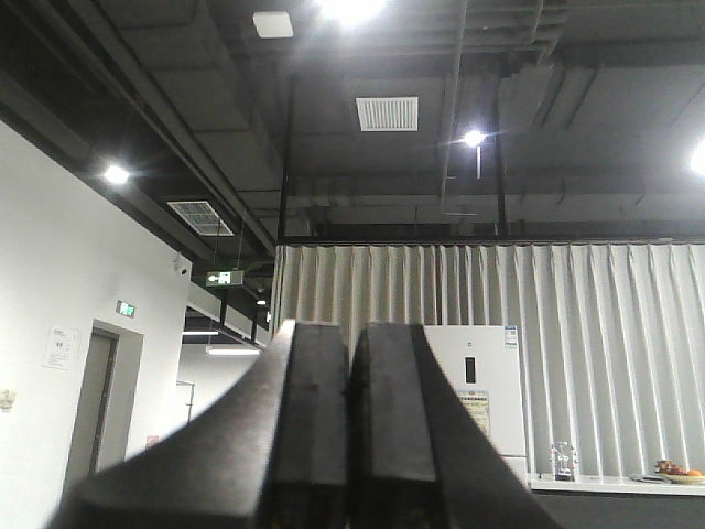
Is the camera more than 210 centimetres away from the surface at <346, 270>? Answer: Yes
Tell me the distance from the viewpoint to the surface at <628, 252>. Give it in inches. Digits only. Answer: 163.5
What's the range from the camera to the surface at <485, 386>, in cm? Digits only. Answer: 330.9
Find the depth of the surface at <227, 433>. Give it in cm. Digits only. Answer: 7.2
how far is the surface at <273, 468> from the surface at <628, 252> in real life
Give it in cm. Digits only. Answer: 459.4
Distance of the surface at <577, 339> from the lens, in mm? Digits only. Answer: 3967
